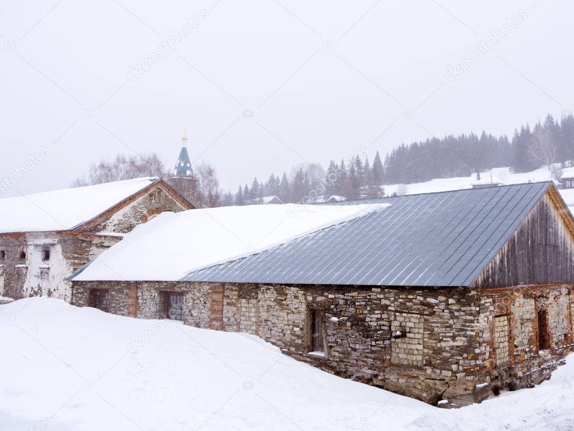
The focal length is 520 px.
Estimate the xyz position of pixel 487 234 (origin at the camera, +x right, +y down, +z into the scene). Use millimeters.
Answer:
(5057, 485, 13121)

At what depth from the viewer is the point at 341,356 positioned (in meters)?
13.5

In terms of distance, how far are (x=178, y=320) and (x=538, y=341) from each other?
1096cm

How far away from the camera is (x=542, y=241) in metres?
14.4

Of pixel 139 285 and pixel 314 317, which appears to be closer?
pixel 314 317

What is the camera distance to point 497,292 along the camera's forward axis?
40.8 feet

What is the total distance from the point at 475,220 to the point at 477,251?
1954 mm

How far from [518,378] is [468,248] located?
3.58 m

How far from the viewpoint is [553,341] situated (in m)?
15.0

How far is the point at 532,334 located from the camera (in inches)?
552

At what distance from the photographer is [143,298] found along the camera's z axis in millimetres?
18256

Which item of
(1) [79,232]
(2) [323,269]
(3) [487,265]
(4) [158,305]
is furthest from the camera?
(1) [79,232]

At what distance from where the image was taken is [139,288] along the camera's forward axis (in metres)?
18.4

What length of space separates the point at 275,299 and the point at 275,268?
945 mm

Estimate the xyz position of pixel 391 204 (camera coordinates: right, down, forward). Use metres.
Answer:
(3.58, -0.38, 17.86)

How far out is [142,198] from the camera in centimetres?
2407

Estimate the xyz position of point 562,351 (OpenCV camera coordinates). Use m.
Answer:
(8.17, 4.02, 15.43)

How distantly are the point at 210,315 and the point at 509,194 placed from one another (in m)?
9.60

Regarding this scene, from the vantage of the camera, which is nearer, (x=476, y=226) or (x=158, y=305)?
(x=476, y=226)

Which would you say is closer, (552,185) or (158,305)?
(552,185)

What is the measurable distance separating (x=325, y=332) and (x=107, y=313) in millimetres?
8942

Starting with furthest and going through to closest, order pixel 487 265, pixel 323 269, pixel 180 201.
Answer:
pixel 180 201
pixel 323 269
pixel 487 265

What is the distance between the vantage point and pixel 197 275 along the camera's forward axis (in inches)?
660
